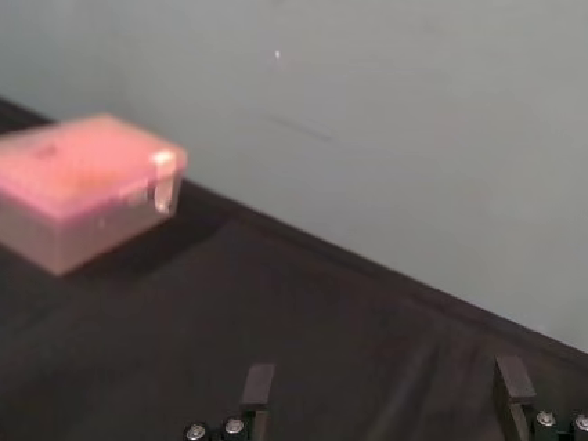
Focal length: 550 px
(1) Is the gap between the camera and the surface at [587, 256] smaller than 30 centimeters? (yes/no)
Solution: no
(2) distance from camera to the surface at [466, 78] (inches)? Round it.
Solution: 24 inches
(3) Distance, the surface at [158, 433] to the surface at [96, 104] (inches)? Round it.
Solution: 28 inches
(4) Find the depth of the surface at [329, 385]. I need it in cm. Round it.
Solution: 32 centimeters
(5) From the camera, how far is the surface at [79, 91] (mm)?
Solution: 882 millimeters
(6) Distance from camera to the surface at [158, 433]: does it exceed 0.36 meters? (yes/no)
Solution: no
